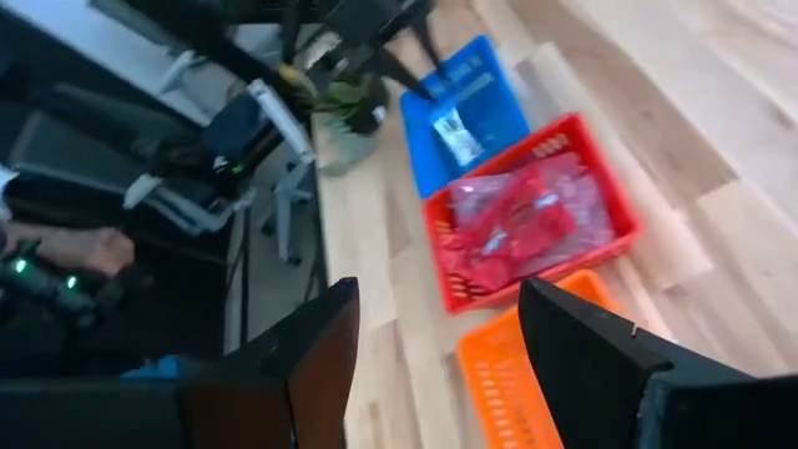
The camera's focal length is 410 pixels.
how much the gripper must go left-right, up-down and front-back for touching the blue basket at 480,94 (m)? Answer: right: 0.071 meters, then up: 0.035 meters, then forward: 0.379 meters
